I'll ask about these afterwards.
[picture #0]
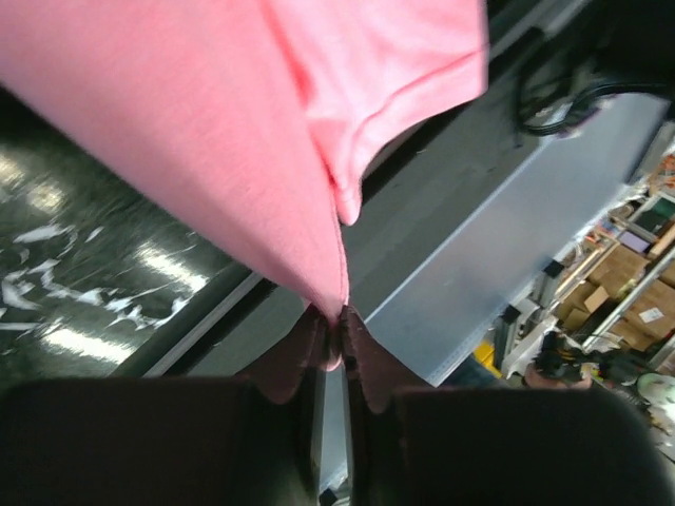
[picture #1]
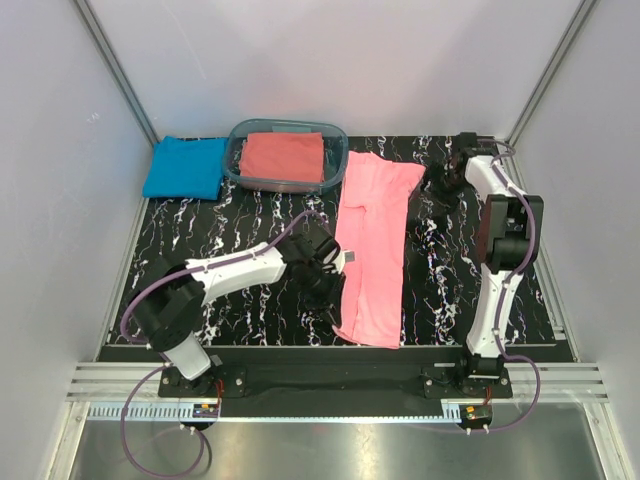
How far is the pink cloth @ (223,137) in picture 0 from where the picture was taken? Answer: That's 0.115 m.
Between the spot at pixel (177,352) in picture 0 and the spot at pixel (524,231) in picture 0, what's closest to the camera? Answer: It looks like the spot at pixel (177,352) in picture 0 is nearer.
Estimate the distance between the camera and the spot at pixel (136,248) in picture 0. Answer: It's about 0.169 m away.
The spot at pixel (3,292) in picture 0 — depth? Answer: About 0.145 m from the camera.
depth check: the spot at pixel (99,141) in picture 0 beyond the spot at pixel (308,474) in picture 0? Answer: yes
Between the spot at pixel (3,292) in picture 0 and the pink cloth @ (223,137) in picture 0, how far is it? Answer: Just about 0.103 m.
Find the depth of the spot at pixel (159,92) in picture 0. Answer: 0.107 m from the camera.
